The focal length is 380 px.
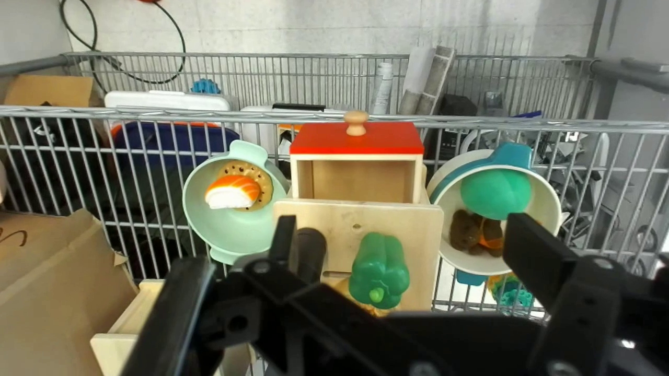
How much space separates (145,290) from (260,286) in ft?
1.645

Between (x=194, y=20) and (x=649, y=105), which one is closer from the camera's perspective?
(x=649, y=105)

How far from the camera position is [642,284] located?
0.372 ft

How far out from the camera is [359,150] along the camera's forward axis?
0.323 meters

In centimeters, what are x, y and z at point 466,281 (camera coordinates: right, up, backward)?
(14.4, -10.1, -41.3)

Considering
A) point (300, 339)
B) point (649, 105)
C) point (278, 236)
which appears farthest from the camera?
point (649, 105)

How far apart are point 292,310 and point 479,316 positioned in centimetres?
4.6

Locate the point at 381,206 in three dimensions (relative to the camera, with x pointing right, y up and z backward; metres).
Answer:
(0.041, -0.016, -0.330)

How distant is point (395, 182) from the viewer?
0.420m

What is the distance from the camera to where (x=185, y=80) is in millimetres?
1115

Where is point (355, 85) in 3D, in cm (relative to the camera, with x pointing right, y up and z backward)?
(5.8, 27.2, -101.6)

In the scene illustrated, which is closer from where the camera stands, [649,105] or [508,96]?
[649,105]

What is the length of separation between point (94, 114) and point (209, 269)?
1.380 feet

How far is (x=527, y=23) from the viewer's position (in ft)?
3.259

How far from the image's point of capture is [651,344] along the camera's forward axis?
0.112 meters

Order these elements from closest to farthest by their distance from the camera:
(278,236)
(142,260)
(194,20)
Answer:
(278,236), (142,260), (194,20)

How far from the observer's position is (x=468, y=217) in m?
0.429

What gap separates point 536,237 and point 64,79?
3.381 feet

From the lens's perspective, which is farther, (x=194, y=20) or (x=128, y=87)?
(x=128, y=87)

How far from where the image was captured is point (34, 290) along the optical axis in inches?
16.35

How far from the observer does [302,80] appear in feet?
3.378

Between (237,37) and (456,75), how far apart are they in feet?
1.989

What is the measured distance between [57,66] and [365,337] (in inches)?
48.13
